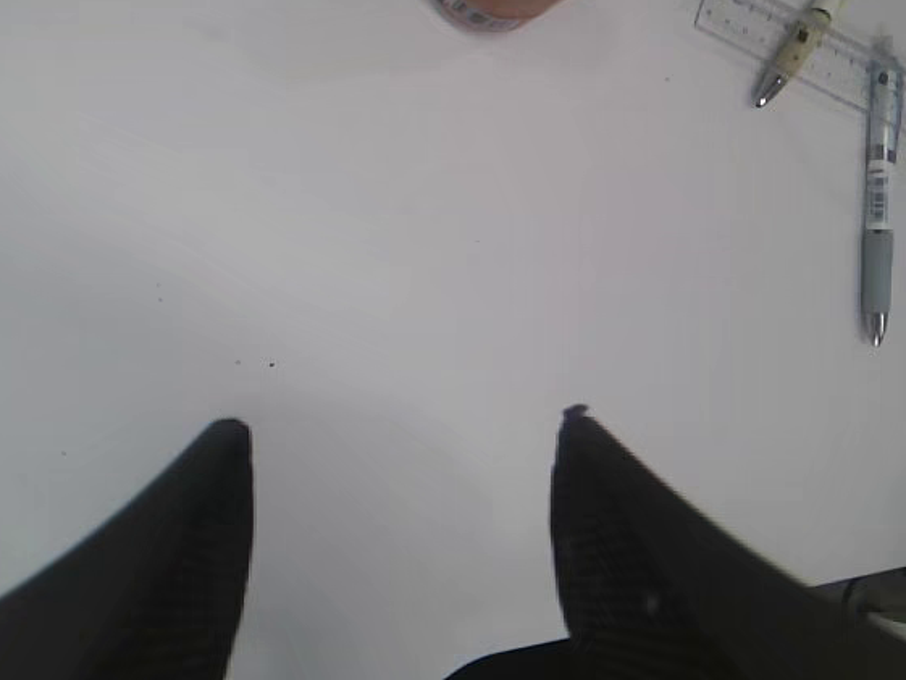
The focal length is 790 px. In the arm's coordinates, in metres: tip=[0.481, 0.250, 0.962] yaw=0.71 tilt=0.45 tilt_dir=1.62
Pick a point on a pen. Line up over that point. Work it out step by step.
Pen: pixel (877, 196)
Where the gripper would land: (256, 339)
Offset right in the image ≈ 0.290 m
Offset up in the image ≈ 0.062 m
Image right, in the arm's axes = (cos(yaw), sin(yaw)) = (cos(0.71), sin(0.71)) = (0.758, 0.652)
Image up, in the arm's axes = (-sin(yaw), cos(yaw)) = (-0.652, 0.758)
Move = offset right × image right + offset up × image up = 0.290 × (0.758, 0.652) + 0.062 × (-0.652, 0.758) = (0.179, 0.236) m
New position = tip + move = (0.481, 0.250) + (0.179, 0.236) = (0.660, 0.486) m
Distance to move = √(0.179² + 0.236²) = 0.296 m
Lined up before moving (within 0.02 m)? 0.296 ≥ 0.02, so no
